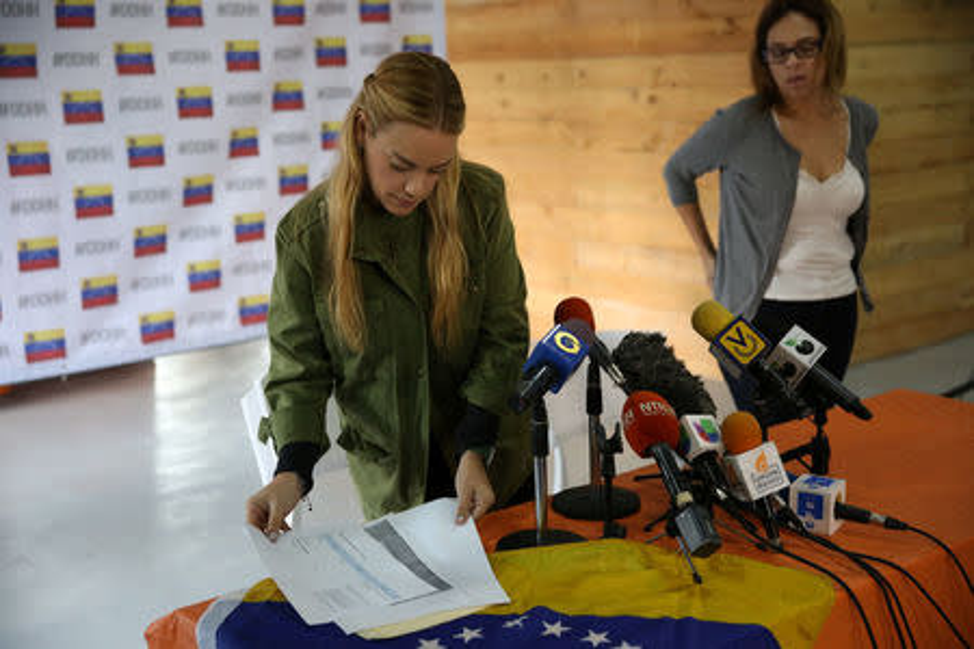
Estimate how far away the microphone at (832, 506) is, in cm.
158.6
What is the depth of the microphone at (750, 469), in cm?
149.1
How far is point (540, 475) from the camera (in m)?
1.547
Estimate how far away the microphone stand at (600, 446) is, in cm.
168.2
